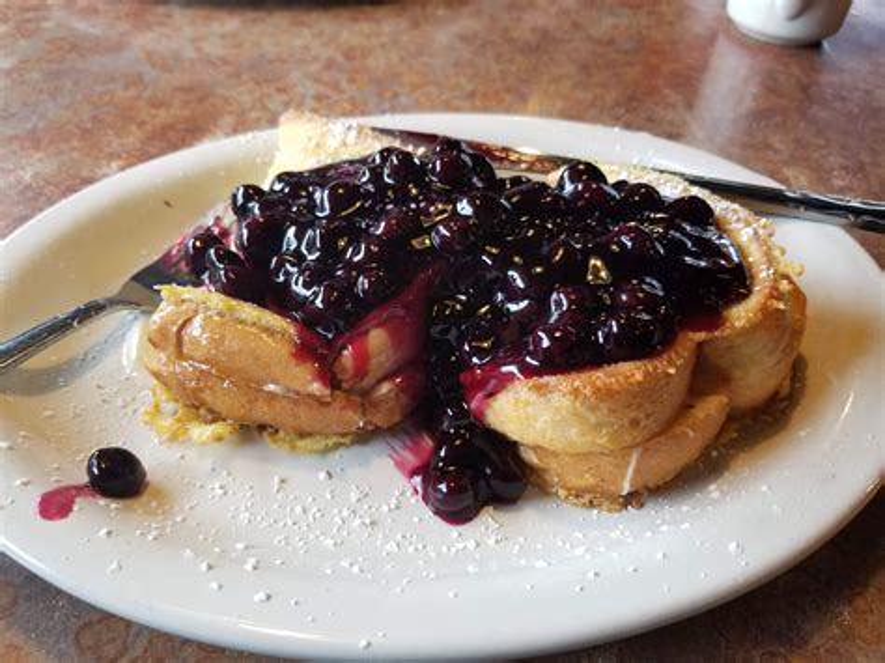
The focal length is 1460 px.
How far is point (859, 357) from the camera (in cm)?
41.3
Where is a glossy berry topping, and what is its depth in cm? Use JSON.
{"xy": [484, 284], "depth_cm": 39.3}
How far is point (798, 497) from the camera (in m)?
0.37
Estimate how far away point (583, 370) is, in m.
0.37
